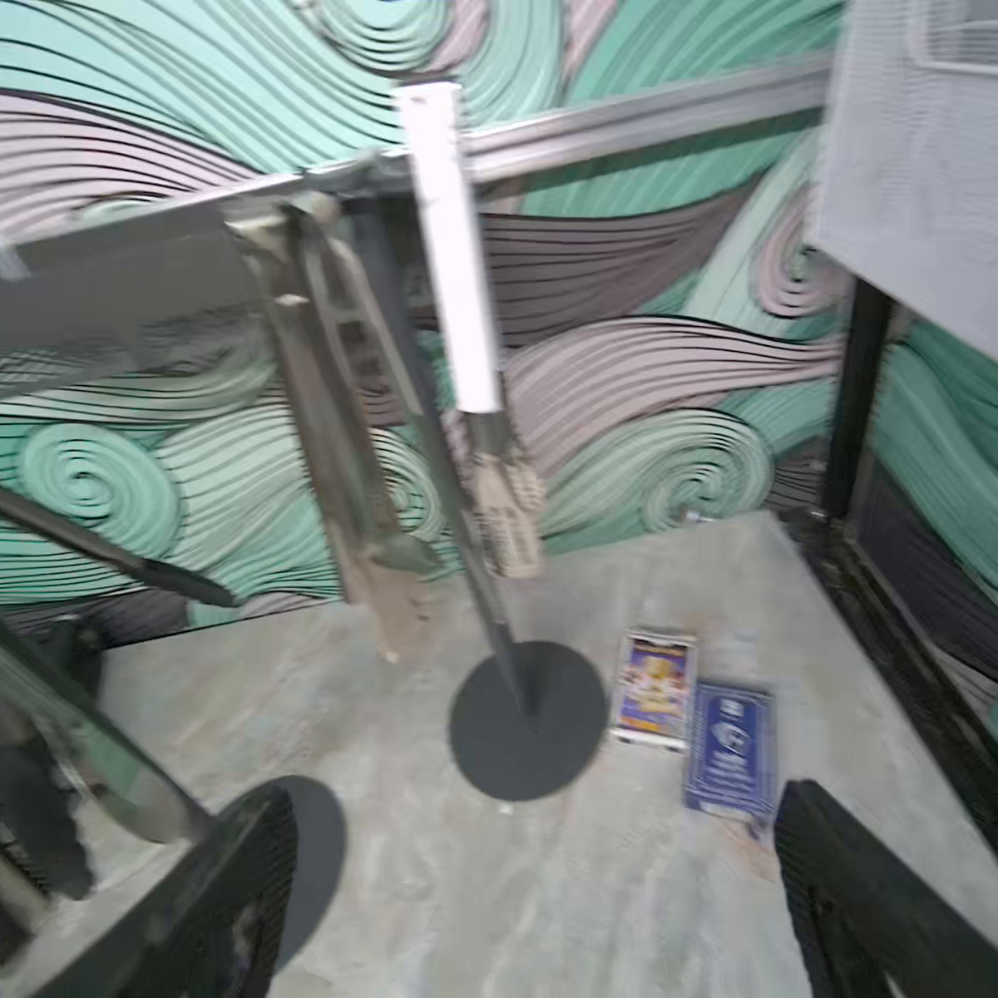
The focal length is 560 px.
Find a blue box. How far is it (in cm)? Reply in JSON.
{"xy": [728, 788], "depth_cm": 40.8}
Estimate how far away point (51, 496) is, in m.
0.58
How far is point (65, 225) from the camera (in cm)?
42.8
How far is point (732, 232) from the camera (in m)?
0.47
